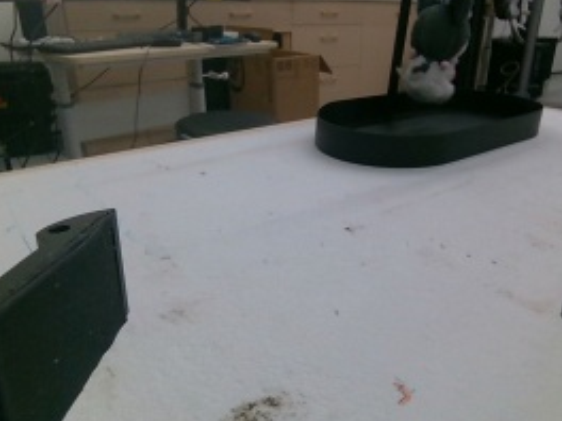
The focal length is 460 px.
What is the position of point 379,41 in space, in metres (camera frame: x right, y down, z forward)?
(0.692, -1.182, 3.182)

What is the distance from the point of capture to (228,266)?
260mm

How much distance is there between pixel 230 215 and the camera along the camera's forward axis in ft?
1.051

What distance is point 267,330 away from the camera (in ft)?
0.685

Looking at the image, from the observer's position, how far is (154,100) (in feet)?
6.610

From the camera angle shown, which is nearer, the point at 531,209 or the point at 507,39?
the point at 531,209

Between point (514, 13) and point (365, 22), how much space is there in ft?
4.053

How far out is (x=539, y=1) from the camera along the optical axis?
3.097 meters

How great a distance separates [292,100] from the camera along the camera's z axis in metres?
2.370

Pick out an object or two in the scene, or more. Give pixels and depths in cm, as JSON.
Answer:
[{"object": "tray", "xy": [379, 141], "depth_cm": 40.1}, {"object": "toy", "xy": [433, 39], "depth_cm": 50.9}]

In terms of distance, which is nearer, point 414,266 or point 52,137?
point 414,266

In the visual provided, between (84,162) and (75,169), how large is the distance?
1.8cm

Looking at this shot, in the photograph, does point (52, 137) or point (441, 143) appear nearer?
point (441, 143)

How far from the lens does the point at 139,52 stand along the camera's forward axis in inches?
56.88

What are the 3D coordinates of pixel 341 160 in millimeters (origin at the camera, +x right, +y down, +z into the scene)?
(57, -47, 429)

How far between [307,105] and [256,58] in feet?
1.159

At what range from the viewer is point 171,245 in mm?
283

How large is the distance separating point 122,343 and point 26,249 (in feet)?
0.385
